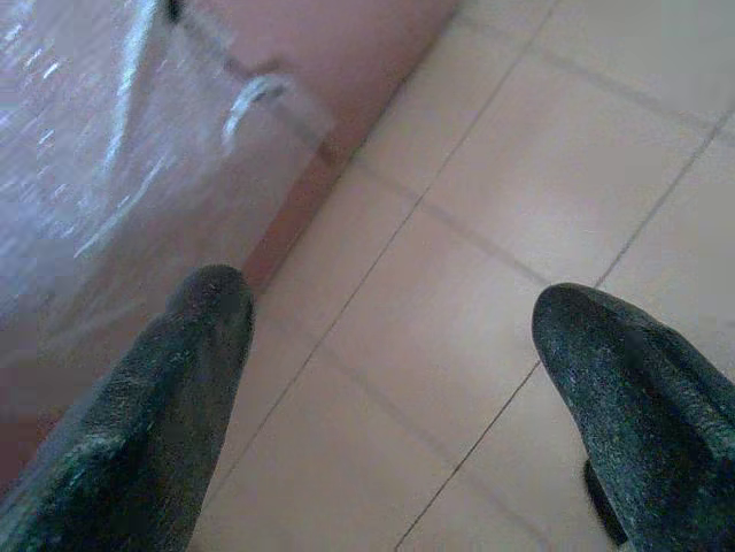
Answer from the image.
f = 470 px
Estimate the camera's range to the bubble wrap at 80,150. Answer in a sentence.
The depth is 0.382 m.

Estimate the camera's range to pixel 137,445. Answer in a sentence.
The depth is 0.056 m.

Estimate the camera's range to pixel 345,213. Answer in a sentence.
The depth is 0.817 m.

